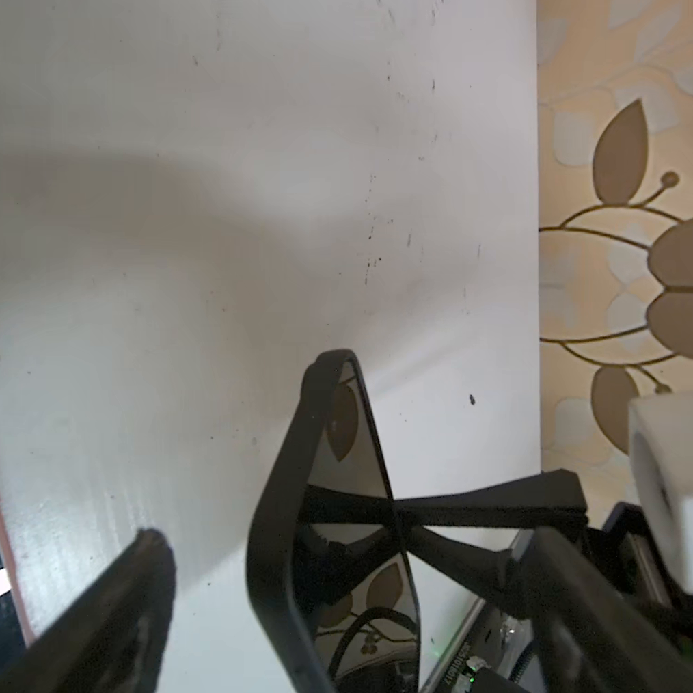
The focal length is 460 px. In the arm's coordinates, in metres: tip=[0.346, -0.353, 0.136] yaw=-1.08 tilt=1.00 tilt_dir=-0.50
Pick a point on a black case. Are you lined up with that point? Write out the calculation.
Black case: at (275, 568)
Where the gripper would land if lowered vertically: (302, 542)
Gap right in the image ~ -0.010 m
Gap up in the image ~ 0.000 m
Image right, in the arm's axes = (cos(yaw), sin(yaw)) = (cos(-1.08), sin(-1.08)) = (0.471, -0.882)
Image up, in the arm's axes = (-sin(yaw), cos(yaw)) = (0.882, 0.471)
Move = gap right * image right + gap up * image up = -0.010 * (0.471, -0.882) + 0.000 * (0.882, 0.471) = (-0.005, 0.009) m
Target = tip + move = (0.346, -0.353) + (-0.005, 0.009) = (0.341, -0.344) m
Length of the move = sqrt((-0.005)**2 + 0.009**2) = 0.010 m
Lined up (within 0.02 m)? 0.010 < 0.02, so yes
